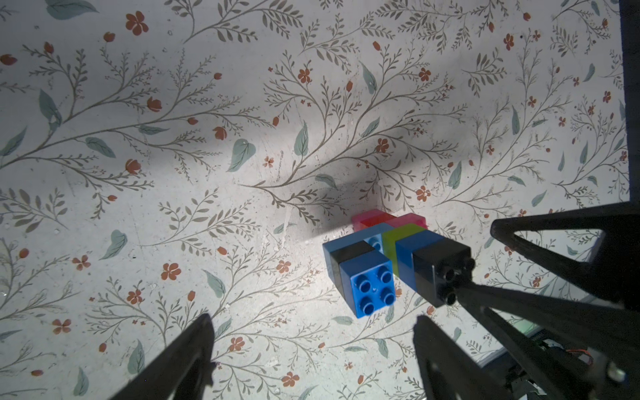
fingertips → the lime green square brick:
0.12 m.
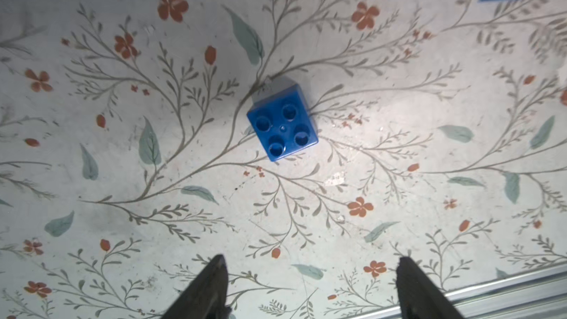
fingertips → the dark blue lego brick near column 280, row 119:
0.07 m.
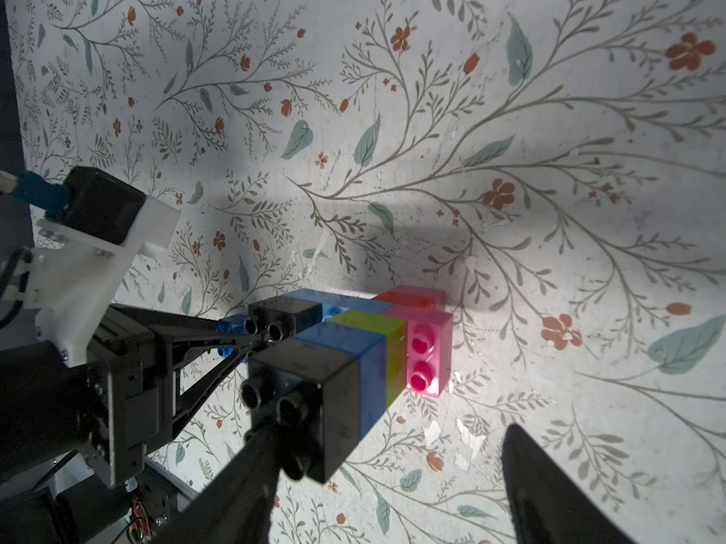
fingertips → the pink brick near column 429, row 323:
0.05 m.
